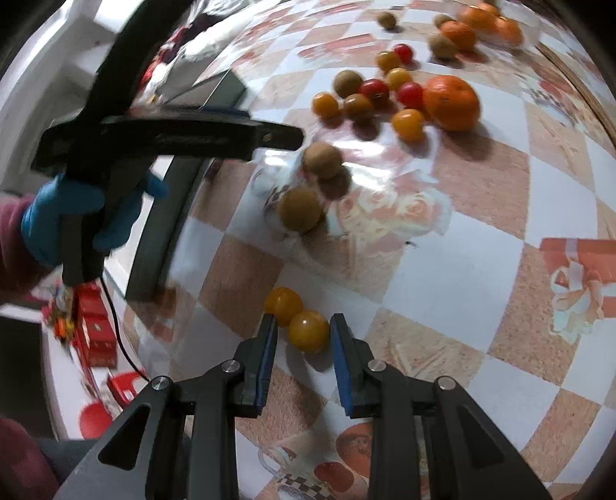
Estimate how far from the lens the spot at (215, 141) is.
About 3.8 inches
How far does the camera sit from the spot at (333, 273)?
About 5.4 inches
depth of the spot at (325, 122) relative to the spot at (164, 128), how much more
About 3.2 inches
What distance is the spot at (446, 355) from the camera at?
About 3.9 inches
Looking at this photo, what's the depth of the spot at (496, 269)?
About 3.7 inches
